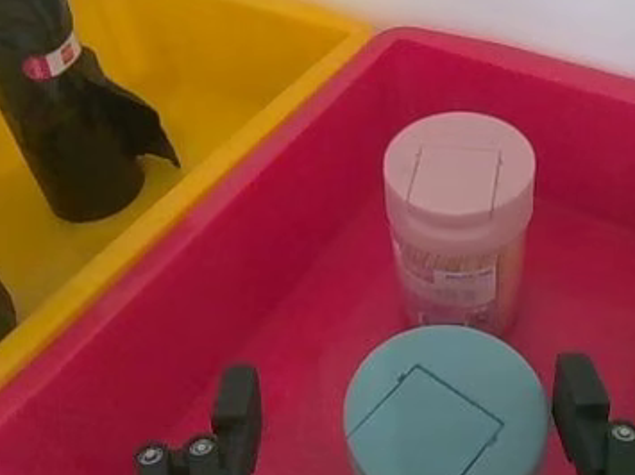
Question: So how far away from us is the spot at pixel (610, 166) in this picture (centimetres)? A rough figure will do. Tell me briefly.
Answer: 28 centimetres.

Question: So how far away from us is the spot at pixel (43, 24) in this picture (centimetres)? A rough figure will do. Tell me briefly.
Answer: 28 centimetres.

Question: So how far away from us is the spot at pixel (294, 102) in this picture (centimetres)? A rough figure will do. Tell me briefly.
Answer: 28 centimetres.

Question: So how far away from us is the spot at pixel (351, 349) in this picture (centimetres)? A rough figure will do. Tell me briefly.
Answer: 28 centimetres.

Question: So how far away from us is the spot at pixel (147, 193) in this picture (centimetres)? A rough figure will do. Tell me briefly.
Answer: 35 centimetres.

